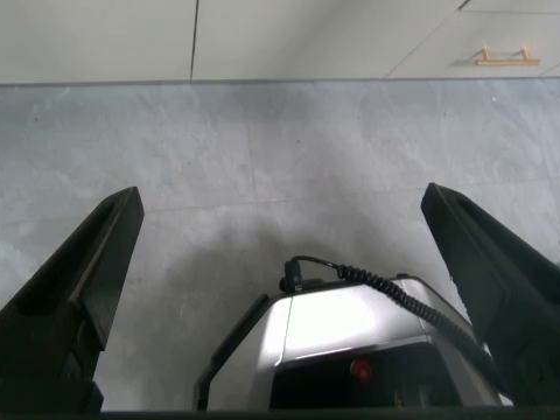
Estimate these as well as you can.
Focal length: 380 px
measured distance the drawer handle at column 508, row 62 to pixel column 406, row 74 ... 19.6cm
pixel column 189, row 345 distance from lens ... 73.5cm
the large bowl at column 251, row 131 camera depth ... not in view
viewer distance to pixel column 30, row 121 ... 70.7cm
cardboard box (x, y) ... no cardboard box in this image
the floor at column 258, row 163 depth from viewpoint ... 82.9cm
